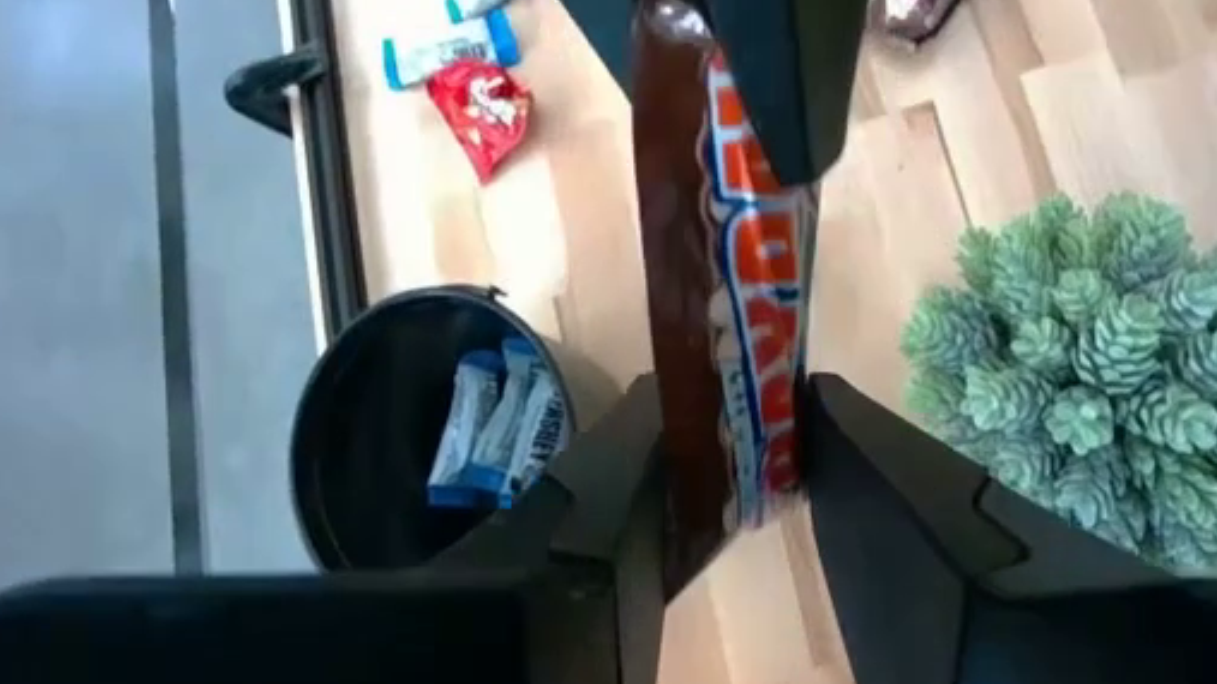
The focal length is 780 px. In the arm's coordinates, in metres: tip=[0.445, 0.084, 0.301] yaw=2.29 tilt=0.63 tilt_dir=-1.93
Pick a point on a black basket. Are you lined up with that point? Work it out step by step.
Black basket: pixel (339, 414)
Where the gripper would land, going straight down: (743, 411)
Gap right in the picture ≈ -0.254 m
Gap up in the picture ≈ 0.006 m
Picture right, in the arm's axes = (cos(yaw), sin(yaw)) = (cos(2.29), sin(2.29)) = (-0.659, 0.752)
Picture up, in the arm's axes = (-sin(yaw), cos(yaw)) = (-0.752, -0.659)
Move = gap right × picture right + gap up × picture up = -0.254 × (-0.659, 0.752) + 0.006 × (-0.752, -0.659) = (0.163, -0.195) m
Target = tip + move = (0.445, 0.084) + (0.163, -0.195) = (0.608, -0.111) m
Length of the move = √(0.163² + (-0.195)²) = 0.254 m
Lined up (within 0.02 m)? 0.254 ≥ 0.02, so no
